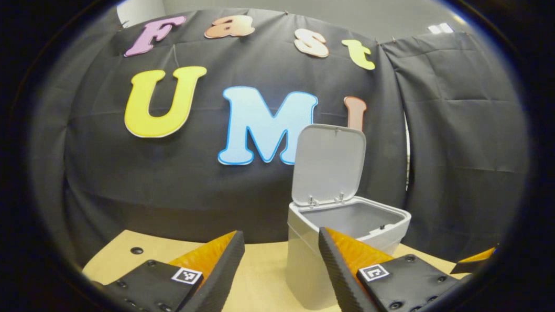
Where along the depth axis is the bin at (310,258), counting from the camera? Answer: Around 24 cm.
Where along the depth axis is the spot at (196,128), counting from the camera? Answer: Around 56 cm.
Where along the depth axis is the spot at (260,125), counting from the camera? Answer: Around 62 cm.
Where along the depth axis is the spot at (254,97), counting from the camera? Answer: Around 61 cm.
Where along the depth axis is the spot at (178,147), counting from the camera? Answer: Around 54 cm.
Where along the depth axis is the spot at (341,187), counting from the camera? Answer: Around 42 cm.
